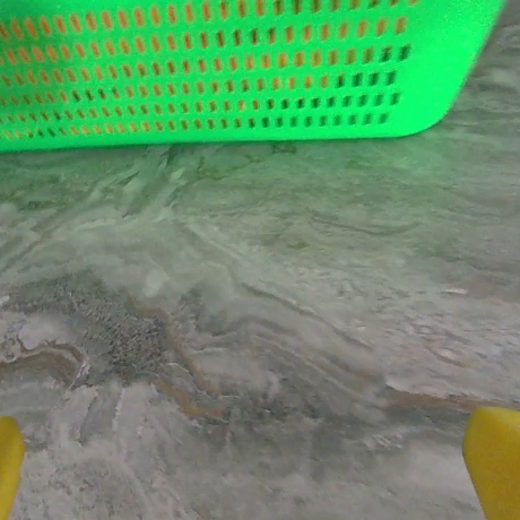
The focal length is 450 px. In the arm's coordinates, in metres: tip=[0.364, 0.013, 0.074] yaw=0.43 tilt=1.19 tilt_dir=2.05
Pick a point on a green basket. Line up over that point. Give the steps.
Green basket: pixel (14, 74)
Spot straight below the gripper: (260, 510)
Offset right in the picture ≈ -0.108 m
Offset up in the picture ≈ 0.179 m
Picture right, in the arm's axes = (cos(yaw), sin(yaw)) = (cos(0.43), sin(0.43)) = (0.909, 0.417)
Picture up, in the arm's axes = (-sin(yaw), cos(yaw)) = (-0.417, 0.909)
Move = offset right × picture right + offset up × picture up = -0.108 × (0.909, 0.417) + 0.179 × (-0.417, 0.909) = (-0.173, 0.118) m
Goal = tip + move = (0.364, 0.013) + (-0.173, 0.118) = (0.191, 0.131) m
Length of the move = √((-0.173)² + 0.118²) = 0.209 m
Already lined up (within 0.02 m)? 0.209 ≥ 0.02, so no
